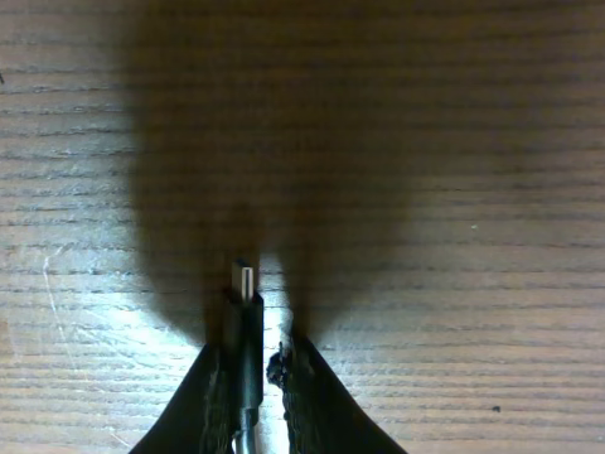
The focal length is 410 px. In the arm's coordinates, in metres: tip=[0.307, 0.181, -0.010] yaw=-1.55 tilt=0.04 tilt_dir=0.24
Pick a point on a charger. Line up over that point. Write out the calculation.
Charger: pixel (243, 303)
Spot straight below the gripper: (244, 375)
Error right in the picture ≈ 0.000 m
Error up in the picture ≈ 0.020 m
Picture right, in the arm's axes = (cos(yaw), sin(yaw)) = (cos(-1.55), sin(-1.55)) = (0.021, -1.000)
Picture up, in the arm's axes = (-sin(yaw), cos(yaw)) = (1.000, 0.021)
Move = error right × picture right + error up × picture up = 0.000 × (0.021, -1.000) + 0.020 × (1.000, 0.021) = (0.020, 0.000) m
Target = tip + move = (0.307, 0.181) + (0.020, 0.000) = (0.327, 0.181) m
Distance to move = √(0.020² + 0.000²) = 0.02000 m
Lined up before the move (within 0.02 m)? 0.02000 ≥ 0.02, so no
